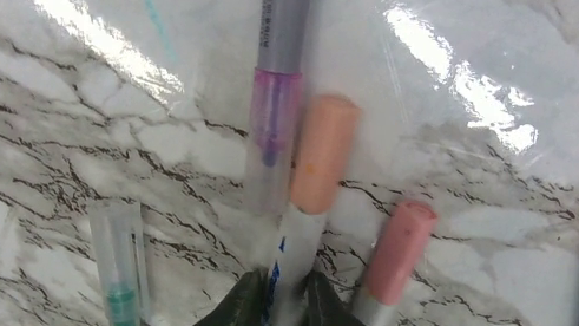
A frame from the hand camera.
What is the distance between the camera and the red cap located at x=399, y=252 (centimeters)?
13.8
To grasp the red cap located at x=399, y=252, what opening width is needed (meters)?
0.013
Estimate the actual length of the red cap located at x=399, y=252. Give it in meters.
0.033
